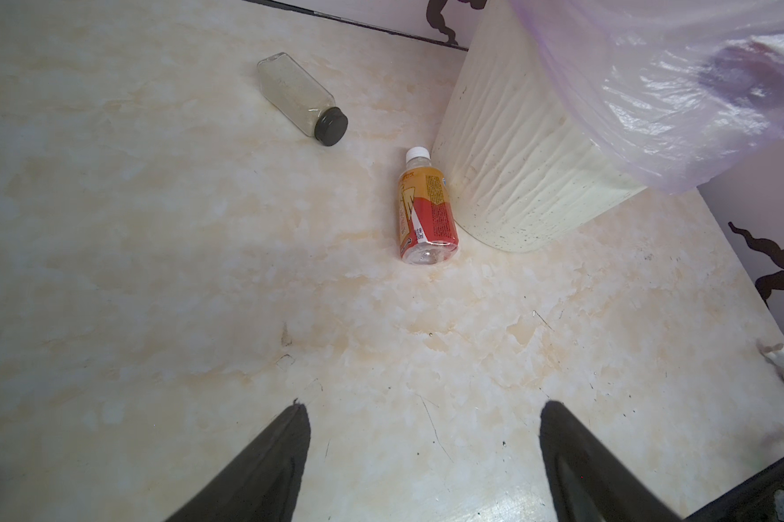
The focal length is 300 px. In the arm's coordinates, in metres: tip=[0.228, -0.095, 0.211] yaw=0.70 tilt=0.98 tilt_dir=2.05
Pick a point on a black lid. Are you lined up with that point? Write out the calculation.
Black lid: at (330, 128)
Spot straight below the gripper: (353, 420)
Offset right in the picture ≈ -0.058 m
Offset up in the picture ≈ 0.282 m
Picture right, in the arm's axes = (cos(yaw), sin(yaw)) = (cos(0.70), sin(0.70)) = (0.765, 0.644)
Picture up, in the arm's axes = (-sin(yaw), cos(yaw)) = (-0.644, 0.765)
Move = offset right · picture right + offset up · picture up = -0.058 · (0.765, 0.644) + 0.282 · (-0.644, 0.765) = (-0.226, 0.178) m
Target = tip + move = (0.228, -0.095) + (-0.226, 0.178) = (0.002, 0.083) m
Distance to move = √((-0.226)² + 0.178²) = 0.288 m
Lined up (within 0.02 m)? 0.288 ≥ 0.02, so no
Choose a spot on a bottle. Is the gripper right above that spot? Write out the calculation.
Bottle: at (291, 89)
Spot straight below the gripper: (353, 420)
Offset right in the picture ≈ -0.105 m
Offset up in the picture ≈ 0.313 m
Picture right, in the arm's axes = (cos(yaw), sin(yaw)) = (cos(0.70), sin(0.70)) = (0.765, 0.644)
Picture up, in the arm's axes = (-sin(yaw), cos(yaw)) = (-0.644, 0.765)
Move = offset right · picture right + offset up · picture up = -0.105 · (0.765, 0.644) + 0.313 · (-0.644, 0.765) = (-0.282, 0.172) m
Target = tip + move = (0.228, -0.095) + (-0.282, 0.172) = (-0.054, 0.077) m
Distance to move = √((-0.282)² + 0.172²) = 0.330 m
Lined up (within 0.02 m)? 0.330 ≥ 0.02, so no
